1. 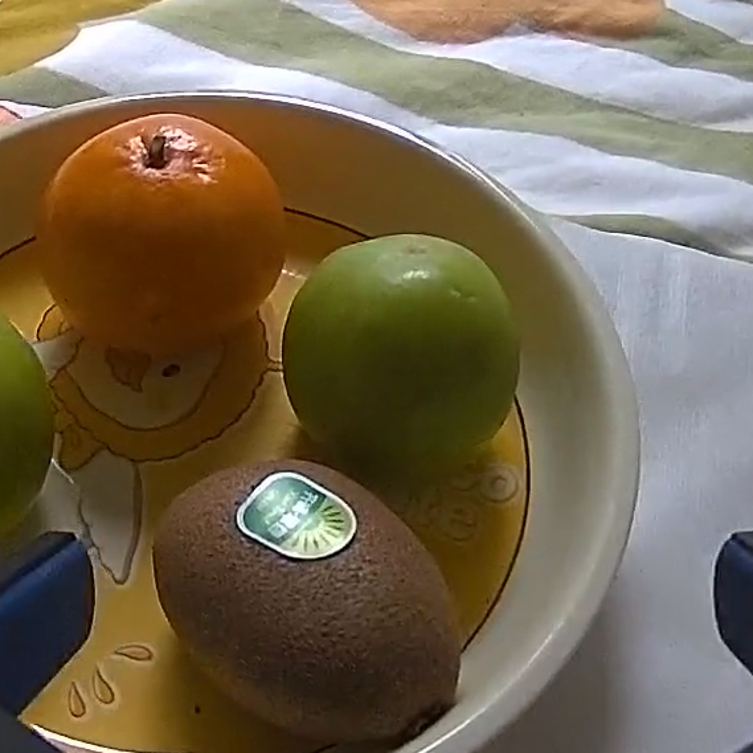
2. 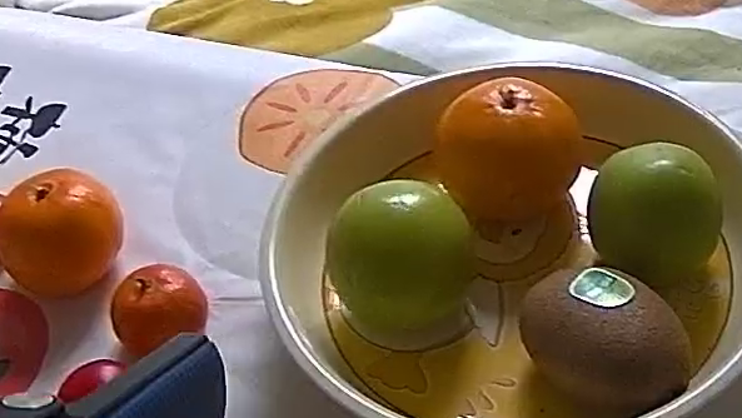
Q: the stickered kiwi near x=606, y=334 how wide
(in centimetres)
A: 4.7
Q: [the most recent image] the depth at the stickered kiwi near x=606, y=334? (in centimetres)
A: 29.7
